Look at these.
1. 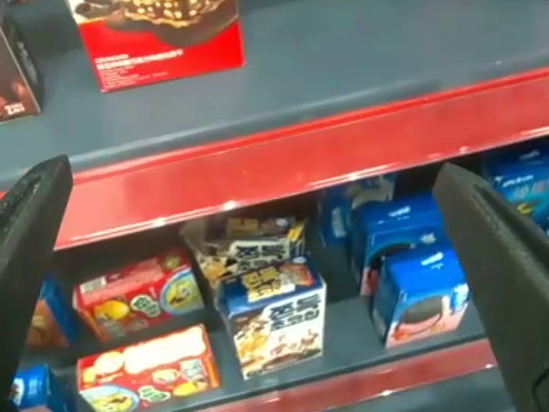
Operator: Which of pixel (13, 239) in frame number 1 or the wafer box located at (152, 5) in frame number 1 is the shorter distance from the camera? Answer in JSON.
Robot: {"answer": "pixel (13, 239) in frame number 1"}
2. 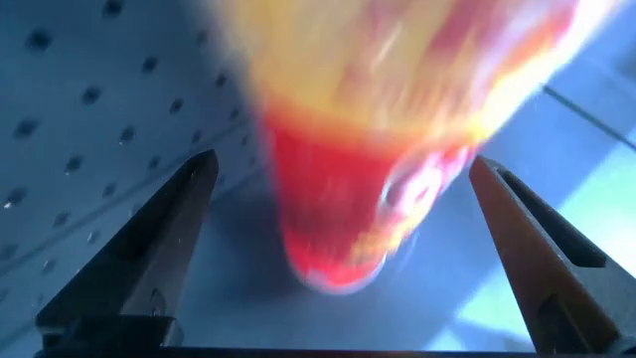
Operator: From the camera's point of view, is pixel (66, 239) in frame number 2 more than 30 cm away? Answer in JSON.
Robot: {"answer": false}
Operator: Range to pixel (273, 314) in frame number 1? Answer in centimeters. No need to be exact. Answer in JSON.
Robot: {"answer_cm": 50}
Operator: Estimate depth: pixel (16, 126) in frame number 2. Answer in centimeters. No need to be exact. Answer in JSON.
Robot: {"answer_cm": 12}
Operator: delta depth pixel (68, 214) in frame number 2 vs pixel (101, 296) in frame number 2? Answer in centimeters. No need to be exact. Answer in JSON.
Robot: {"answer_cm": 9}
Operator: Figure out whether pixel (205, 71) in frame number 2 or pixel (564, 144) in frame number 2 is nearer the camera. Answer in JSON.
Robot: {"answer": "pixel (205, 71) in frame number 2"}
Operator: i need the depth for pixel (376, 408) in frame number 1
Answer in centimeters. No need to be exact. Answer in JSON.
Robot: {"answer_cm": 61}
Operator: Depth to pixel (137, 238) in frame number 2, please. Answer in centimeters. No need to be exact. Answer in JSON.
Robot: {"answer_cm": 8}
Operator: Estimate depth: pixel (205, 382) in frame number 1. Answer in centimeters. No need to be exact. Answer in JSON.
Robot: {"answer_cm": 55}
